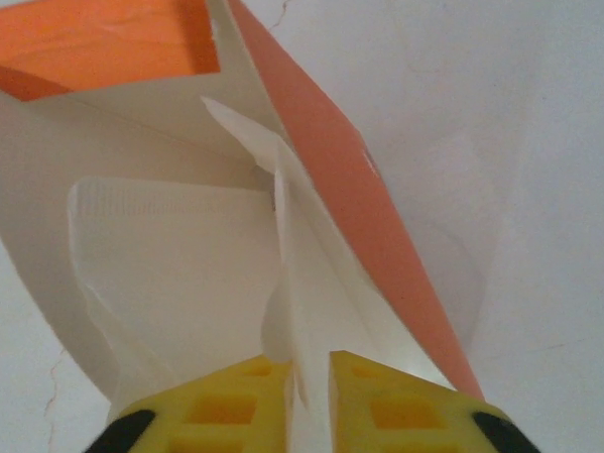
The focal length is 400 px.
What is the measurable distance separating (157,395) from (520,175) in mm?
163

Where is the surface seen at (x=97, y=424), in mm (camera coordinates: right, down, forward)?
(-101, 98, 195)

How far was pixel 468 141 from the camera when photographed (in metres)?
0.172

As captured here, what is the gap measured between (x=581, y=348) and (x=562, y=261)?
0.036 meters

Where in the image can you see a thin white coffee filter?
(293, 288)

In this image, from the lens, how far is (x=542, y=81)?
168 millimetres

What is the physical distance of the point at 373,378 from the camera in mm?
75

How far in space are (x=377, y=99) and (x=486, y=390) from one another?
0.446 feet

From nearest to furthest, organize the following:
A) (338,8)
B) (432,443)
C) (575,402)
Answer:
(432,443), (575,402), (338,8)

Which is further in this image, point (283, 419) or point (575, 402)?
point (575, 402)

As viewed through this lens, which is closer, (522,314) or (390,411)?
(390,411)

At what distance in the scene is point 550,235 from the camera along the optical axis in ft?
0.540

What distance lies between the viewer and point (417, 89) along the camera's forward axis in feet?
0.582

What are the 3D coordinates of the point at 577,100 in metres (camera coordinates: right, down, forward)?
(0.117, -0.054, 0.166)

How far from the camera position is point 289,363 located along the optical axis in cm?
8.2

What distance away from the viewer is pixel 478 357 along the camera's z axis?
167mm

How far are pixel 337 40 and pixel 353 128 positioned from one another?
1.83 inches

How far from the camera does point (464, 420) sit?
0.061 m
